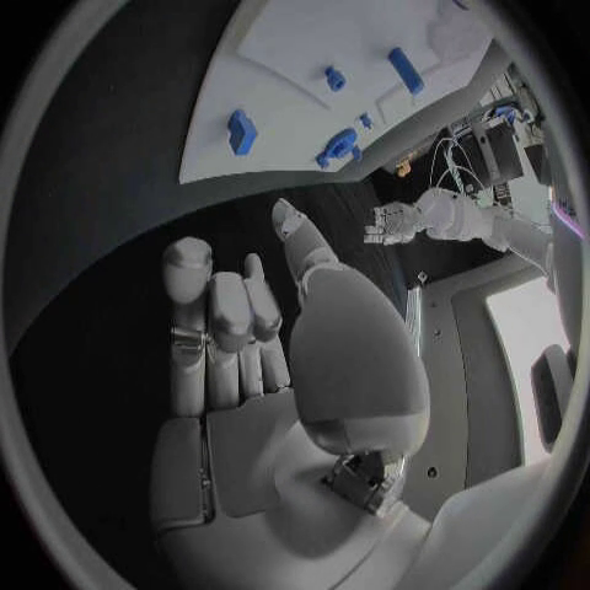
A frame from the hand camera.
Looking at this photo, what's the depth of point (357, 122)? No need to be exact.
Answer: 19 centimeters
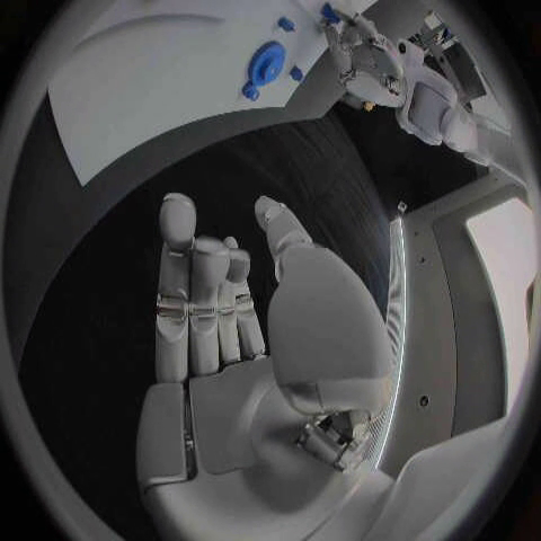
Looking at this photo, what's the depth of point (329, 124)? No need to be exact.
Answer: 133 centimeters
